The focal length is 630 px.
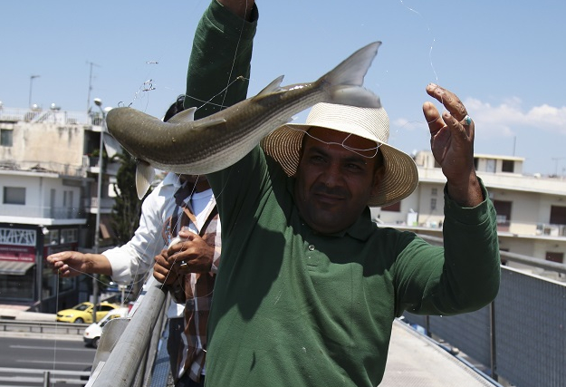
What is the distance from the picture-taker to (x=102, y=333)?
7.89ft

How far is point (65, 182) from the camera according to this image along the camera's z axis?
40761 millimetres

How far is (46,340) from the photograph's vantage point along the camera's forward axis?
1013 inches

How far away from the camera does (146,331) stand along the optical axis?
7.08 feet

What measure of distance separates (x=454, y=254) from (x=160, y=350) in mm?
4901

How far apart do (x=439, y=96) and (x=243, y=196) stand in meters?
0.71

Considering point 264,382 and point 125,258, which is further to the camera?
point 125,258

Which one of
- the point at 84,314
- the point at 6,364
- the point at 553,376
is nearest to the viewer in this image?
the point at 553,376

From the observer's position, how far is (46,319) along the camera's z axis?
31.1 metres

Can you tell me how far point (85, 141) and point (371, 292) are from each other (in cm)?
4453

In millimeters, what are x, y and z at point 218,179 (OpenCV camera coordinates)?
(-214, -45, 2096)

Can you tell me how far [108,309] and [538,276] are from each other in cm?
2119

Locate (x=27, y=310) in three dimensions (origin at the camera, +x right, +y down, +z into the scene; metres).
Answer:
(-13.95, 6.38, 33.91)

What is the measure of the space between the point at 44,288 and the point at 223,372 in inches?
1487

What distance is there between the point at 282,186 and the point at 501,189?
38740mm

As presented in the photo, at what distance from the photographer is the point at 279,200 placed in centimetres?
215

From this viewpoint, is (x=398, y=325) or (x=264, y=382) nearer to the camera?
(x=264, y=382)

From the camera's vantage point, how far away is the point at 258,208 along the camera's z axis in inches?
83.3

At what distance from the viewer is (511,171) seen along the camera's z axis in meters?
48.6

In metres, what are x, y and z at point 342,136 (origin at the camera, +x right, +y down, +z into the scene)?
(0.20, -0.19, 2.09)

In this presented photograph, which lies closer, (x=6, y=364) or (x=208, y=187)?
(x=208, y=187)

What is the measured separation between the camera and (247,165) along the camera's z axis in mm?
2097

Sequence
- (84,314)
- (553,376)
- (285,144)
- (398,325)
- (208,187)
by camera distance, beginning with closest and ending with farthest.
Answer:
(285,144)
(208,187)
(553,376)
(398,325)
(84,314)
